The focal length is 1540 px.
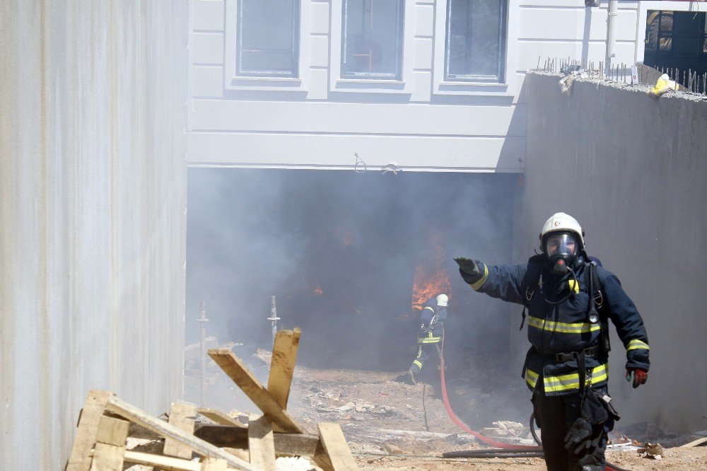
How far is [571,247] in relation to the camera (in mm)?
8930

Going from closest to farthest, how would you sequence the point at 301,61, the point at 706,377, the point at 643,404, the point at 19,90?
the point at 19,90 → the point at 706,377 → the point at 643,404 → the point at 301,61

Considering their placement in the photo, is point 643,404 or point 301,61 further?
point 301,61

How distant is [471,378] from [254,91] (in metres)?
5.86

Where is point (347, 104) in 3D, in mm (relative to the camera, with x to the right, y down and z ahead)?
(-89, -1937, 22797)

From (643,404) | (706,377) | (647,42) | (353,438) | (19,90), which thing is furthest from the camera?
(647,42)

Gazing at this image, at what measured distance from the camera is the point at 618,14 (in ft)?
74.4

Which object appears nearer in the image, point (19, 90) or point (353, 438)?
point (19, 90)

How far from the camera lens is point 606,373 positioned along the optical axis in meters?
8.81

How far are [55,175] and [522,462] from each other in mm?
6709

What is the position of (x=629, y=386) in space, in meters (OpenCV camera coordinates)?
(2.69, 1.47, 15.02)

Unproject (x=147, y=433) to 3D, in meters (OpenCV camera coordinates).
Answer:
(-0.91, 0.88, 6.85)

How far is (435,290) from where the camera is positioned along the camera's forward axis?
2720 centimetres

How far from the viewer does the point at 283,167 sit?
904 inches

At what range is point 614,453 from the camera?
1141cm

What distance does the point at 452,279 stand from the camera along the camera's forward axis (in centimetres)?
2731

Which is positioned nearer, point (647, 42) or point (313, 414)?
point (313, 414)

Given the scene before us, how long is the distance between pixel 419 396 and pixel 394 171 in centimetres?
337

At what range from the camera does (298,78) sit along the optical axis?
22516 mm

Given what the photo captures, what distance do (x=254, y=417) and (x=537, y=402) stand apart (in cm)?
176

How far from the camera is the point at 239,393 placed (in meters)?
22.5

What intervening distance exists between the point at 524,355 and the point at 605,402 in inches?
584

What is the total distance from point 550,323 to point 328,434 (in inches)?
69.6
